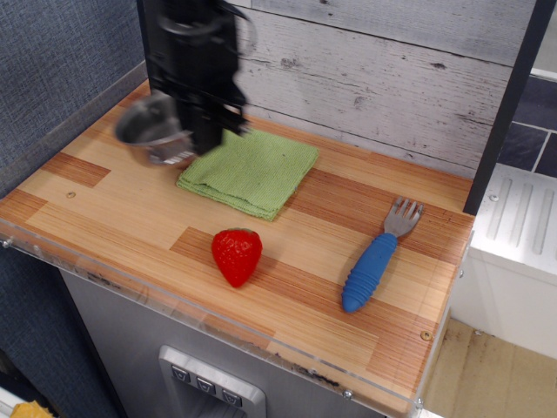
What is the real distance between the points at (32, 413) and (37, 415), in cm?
0.3
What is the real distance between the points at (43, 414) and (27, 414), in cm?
0.8
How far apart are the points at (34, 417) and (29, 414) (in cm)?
0.3
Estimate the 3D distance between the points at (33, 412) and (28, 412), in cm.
0.3
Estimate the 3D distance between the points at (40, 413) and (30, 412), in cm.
0.5
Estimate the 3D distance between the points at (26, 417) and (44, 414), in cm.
0.9
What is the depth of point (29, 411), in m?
0.256
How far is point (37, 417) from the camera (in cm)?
25.4
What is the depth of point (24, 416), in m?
0.255
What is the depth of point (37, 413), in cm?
25.6
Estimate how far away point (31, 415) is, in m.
0.255
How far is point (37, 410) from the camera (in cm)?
25.6
